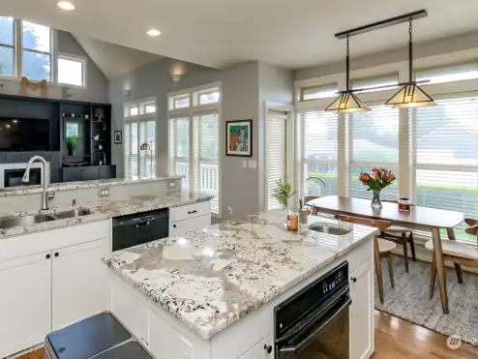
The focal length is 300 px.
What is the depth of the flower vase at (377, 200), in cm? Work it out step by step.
Endpoints: (376, 190), (376, 209)
Physical size ≈ 22.8 cm
Size in the image = 209 − 190 = 19 px
Distance = focal length × physical size ÷ size in the image = 300 × 22.8 ÷ 19 = 360.0 cm
